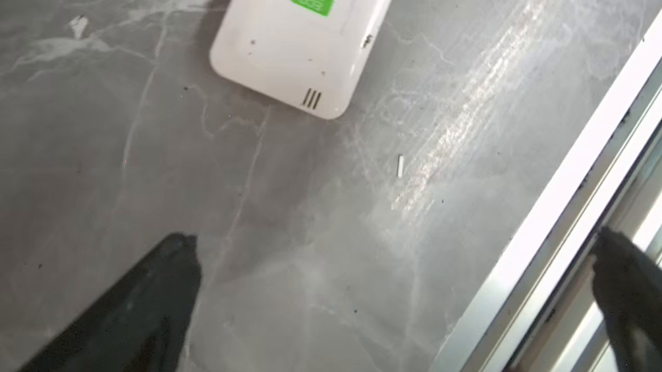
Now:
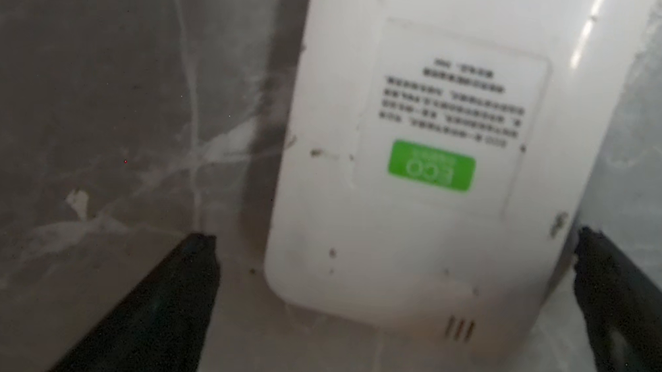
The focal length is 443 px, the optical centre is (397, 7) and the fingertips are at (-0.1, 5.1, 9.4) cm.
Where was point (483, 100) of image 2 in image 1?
out of view
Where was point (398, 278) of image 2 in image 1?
[284, 61]
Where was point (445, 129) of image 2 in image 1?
out of view
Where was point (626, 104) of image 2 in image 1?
[407, 7]
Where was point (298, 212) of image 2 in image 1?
[239, 17]
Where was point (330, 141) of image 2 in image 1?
out of view
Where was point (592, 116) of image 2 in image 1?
out of view
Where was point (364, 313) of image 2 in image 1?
[262, 85]
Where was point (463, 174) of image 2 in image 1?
[326, 7]
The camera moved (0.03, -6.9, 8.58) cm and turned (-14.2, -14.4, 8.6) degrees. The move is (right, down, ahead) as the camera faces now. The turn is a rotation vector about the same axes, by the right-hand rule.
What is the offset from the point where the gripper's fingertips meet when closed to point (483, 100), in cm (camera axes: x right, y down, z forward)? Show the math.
Same point in image 1: out of view, so can't triangulate
Depth by eye ≈ 7.7 cm
Right of the camera = (x - centre x) · depth / focal length = (483 - 397) · 7.7 / 443 = 1.5 cm
Down from the camera = (y - centre y) · depth / focal length = (100 - 7) · 7.7 / 443 = 1.6 cm
From the fingertips = (right, down, depth) - fingertips = (1.5, 1.6, 7.7) - (-0.1, 5.1, 9.4) = (1.6, -3.5, -1.7) cm
Between the fingers? no
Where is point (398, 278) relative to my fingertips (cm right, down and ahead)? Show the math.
Same point in image 1: (284, 61)
Lens distortion: small
With the camera's turn undone = (284, 61) rotated by (14.2, 14.4, -8.6) degrees = (399, -42)
Disparity in y = -42 - 278 = -320 px
Pixels from centre = -42 - 7 = -49 px
Depth = (focal length · move down - pixels from centre · move ahead) / disparity = (443 · (-6.9) - (-49) · 8.58) / (-320) = (-3056.7 - (-420.42)) / (-320) = -2636.28 / (-320) = 8.2 cm
Right of the camera ≈ 0.0 cm
Down from the camera ≈ 4.7 cm
From the fingertips = (right, down, depth) - fingertips = (0.0, 4.7, 8.2) - (-0.1, 5.1, 9.4) = (0.1, -0.4, -1.2) cm
Between the fingers? yes
